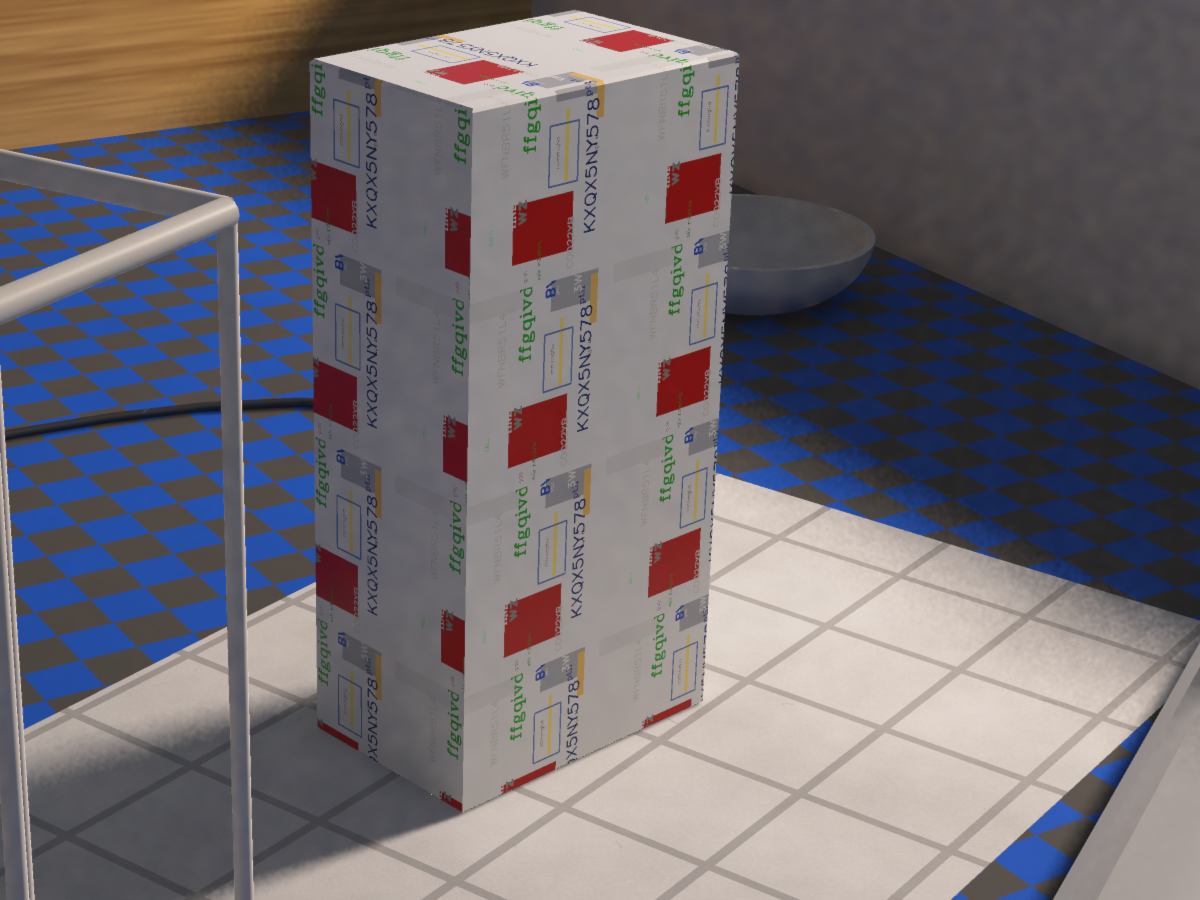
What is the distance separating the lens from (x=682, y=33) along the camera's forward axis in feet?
3.84

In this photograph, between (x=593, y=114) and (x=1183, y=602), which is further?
(x=1183, y=602)

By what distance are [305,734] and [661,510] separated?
0.11 meters

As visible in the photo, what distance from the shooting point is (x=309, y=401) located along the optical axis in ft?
2.85

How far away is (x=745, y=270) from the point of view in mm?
937

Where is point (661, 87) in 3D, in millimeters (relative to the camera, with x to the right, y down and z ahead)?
(15, -87, 594)

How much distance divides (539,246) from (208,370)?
1.129 feet

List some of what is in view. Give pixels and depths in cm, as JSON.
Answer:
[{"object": "box", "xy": [515, 390], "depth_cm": 59.0}]

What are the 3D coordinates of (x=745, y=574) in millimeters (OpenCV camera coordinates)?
(44, 38, 757)

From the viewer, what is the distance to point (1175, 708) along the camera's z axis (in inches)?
25.36

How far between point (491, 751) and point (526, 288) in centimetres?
12.1

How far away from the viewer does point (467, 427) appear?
1.909ft

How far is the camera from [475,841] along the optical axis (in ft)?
2.01

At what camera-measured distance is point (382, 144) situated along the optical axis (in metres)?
0.58

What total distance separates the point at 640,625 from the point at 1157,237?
0.37m

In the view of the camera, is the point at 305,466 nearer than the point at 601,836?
No

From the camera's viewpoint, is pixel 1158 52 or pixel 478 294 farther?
pixel 1158 52

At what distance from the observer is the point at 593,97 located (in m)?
0.58
